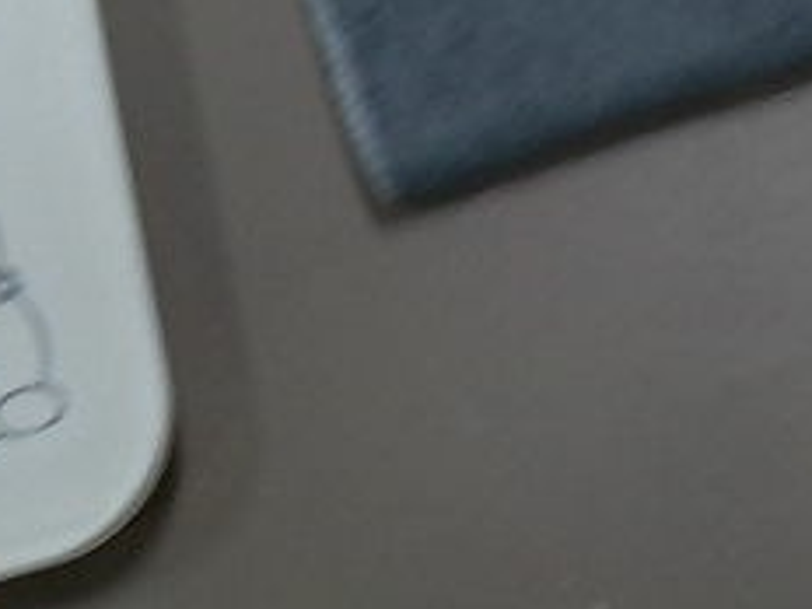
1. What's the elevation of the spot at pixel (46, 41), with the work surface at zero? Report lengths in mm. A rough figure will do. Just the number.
0
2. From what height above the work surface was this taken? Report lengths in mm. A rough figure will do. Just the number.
349
